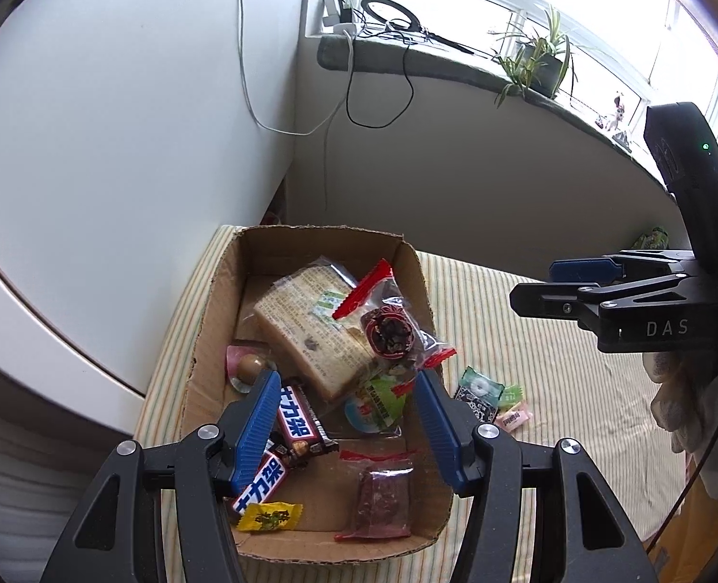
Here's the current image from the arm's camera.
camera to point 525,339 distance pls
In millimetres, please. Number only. 302
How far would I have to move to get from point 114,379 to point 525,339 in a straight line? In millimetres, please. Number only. 413
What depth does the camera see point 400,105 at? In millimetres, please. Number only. 526
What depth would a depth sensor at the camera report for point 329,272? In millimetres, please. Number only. 255
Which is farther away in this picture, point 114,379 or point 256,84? point 256,84
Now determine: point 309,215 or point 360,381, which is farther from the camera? point 309,215
